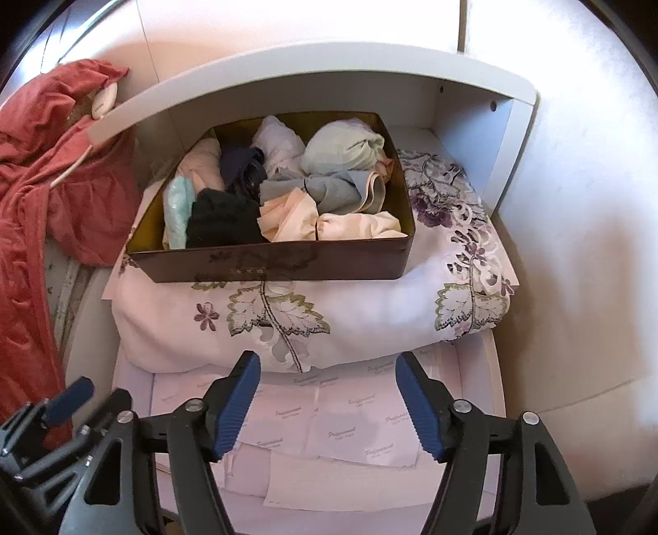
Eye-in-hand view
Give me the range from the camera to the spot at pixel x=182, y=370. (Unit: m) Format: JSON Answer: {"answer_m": 0.275}
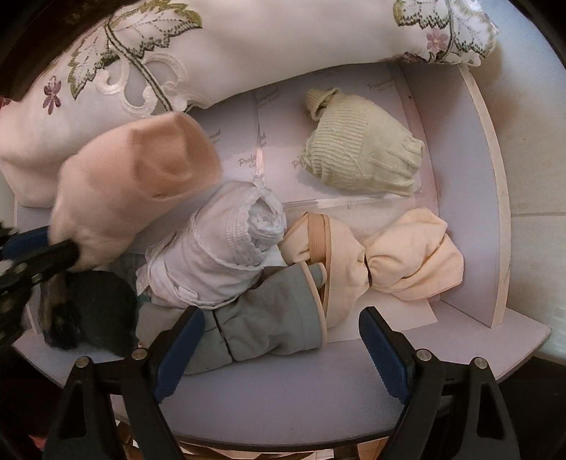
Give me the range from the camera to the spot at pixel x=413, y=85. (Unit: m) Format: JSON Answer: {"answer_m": 0.224}
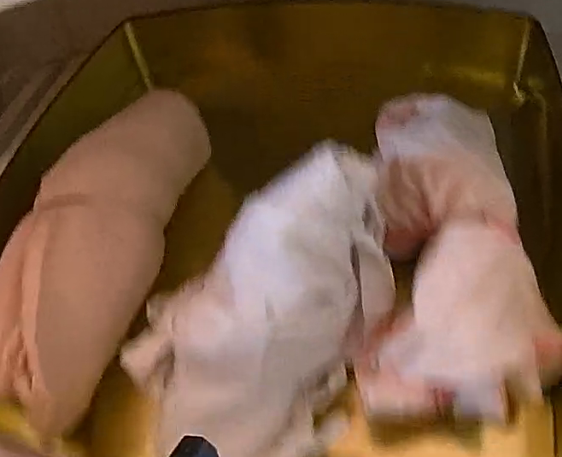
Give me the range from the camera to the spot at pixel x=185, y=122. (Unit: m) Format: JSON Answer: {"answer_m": 0.280}
